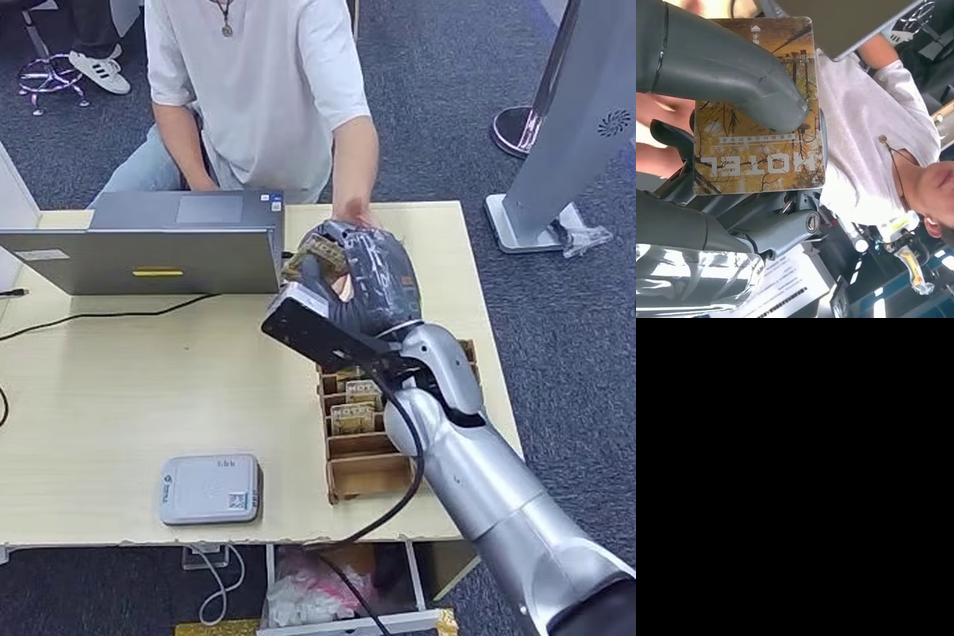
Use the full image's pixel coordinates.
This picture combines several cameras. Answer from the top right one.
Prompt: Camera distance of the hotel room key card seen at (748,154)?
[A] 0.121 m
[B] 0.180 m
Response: [A] 0.121 m

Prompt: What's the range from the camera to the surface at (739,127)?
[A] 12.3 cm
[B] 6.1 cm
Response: [A] 12.3 cm

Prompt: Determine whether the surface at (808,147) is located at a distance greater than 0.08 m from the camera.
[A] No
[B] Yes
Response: [B] Yes

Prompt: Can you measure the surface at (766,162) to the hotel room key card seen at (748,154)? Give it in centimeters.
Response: 0.8 cm

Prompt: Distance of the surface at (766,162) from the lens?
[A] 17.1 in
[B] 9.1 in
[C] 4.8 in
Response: [C] 4.8 in

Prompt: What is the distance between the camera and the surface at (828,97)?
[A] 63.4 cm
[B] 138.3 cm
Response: [A] 63.4 cm

